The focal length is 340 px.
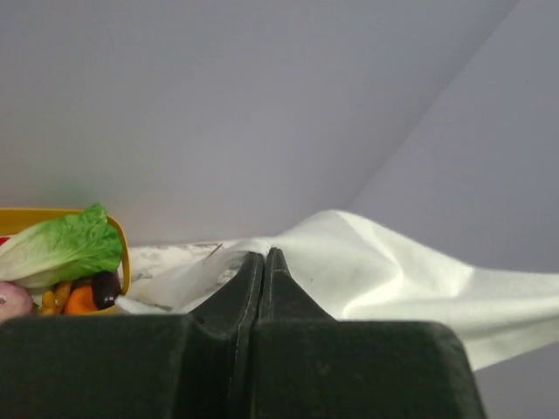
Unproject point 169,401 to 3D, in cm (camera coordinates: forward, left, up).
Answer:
(3.3, 1.1, -1.8)

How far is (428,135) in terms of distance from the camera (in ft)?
2.726

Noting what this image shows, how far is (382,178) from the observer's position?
37.06 inches

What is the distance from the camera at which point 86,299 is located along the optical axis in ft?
1.811

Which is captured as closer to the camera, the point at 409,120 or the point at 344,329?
the point at 344,329

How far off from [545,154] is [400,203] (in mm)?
329

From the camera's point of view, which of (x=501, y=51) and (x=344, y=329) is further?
(x=501, y=51)

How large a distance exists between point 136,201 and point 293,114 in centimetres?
34.2

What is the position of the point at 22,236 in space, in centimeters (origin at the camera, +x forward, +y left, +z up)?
(52.0, 40.0, -3.5)

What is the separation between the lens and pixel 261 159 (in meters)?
0.711

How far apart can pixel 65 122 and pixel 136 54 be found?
0.471 feet

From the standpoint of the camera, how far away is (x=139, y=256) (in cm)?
74.3

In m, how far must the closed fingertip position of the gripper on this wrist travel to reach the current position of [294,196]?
0.726

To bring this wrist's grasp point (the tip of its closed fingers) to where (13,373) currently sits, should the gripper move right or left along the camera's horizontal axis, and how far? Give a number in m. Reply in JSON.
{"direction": "left", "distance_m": 0.018}

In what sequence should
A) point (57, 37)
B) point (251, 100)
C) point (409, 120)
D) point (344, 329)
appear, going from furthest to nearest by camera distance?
point (409, 120), point (251, 100), point (57, 37), point (344, 329)

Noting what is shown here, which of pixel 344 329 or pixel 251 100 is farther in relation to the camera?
pixel 251 100

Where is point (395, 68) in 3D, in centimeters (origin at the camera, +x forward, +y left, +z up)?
(66.7, -22.3, 28.5)

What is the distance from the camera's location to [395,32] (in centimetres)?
60.0

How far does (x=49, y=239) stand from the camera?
52.0cm

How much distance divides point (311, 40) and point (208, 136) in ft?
0.771

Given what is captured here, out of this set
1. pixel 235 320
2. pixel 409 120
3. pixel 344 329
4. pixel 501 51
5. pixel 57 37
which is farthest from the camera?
pixel 409 120

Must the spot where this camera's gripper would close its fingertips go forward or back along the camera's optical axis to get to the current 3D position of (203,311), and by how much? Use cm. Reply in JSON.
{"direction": "back", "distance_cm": 6.8}

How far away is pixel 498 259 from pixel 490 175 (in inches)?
7.04

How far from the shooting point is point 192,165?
2.116ft

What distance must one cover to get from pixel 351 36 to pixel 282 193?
0.384m

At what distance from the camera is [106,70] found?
44.9cm

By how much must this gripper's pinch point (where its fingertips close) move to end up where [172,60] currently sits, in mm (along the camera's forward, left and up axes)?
(327, 147, 233)
